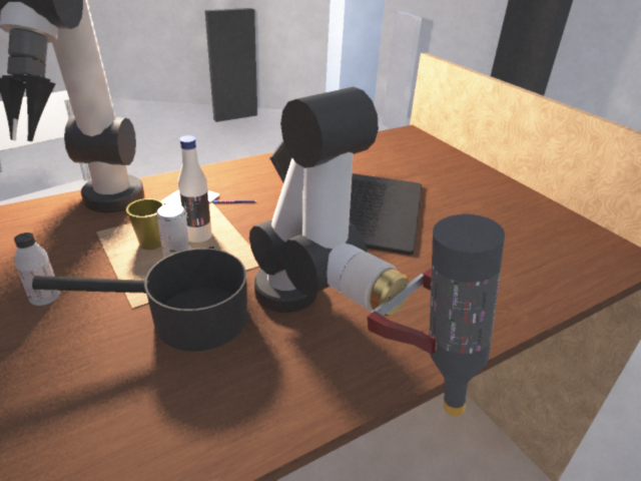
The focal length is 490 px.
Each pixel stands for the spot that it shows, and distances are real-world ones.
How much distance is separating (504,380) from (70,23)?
158.4 cm

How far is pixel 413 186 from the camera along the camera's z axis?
4.354 feet

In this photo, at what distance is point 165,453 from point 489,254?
0.51 metres

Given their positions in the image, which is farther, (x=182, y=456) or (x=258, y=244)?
(x=258, y=244)

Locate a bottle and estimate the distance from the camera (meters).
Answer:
(464, 300), 0.545 meters

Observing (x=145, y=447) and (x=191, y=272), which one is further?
(x=191, y=272)

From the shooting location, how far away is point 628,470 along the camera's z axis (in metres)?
1.64

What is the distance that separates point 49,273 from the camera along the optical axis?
0.89 meters

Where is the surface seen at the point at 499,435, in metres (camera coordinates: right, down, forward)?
(0.629, 0.685, 1.730)

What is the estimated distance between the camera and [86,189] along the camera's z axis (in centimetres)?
119.0

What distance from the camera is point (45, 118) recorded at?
1.95m

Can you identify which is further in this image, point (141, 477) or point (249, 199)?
point (249, 199)

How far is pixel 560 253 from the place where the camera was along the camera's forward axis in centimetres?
112.0

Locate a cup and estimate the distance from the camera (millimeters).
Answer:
(145, 224), 1010 millimeters

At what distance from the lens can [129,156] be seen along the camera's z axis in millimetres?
1161

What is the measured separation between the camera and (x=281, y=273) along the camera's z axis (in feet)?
2.93

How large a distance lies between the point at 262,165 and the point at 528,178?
75.0cm

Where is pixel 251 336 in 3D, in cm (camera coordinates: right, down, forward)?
(-12.1, 16.8, 86.4)

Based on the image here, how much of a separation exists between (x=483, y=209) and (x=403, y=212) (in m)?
0.22
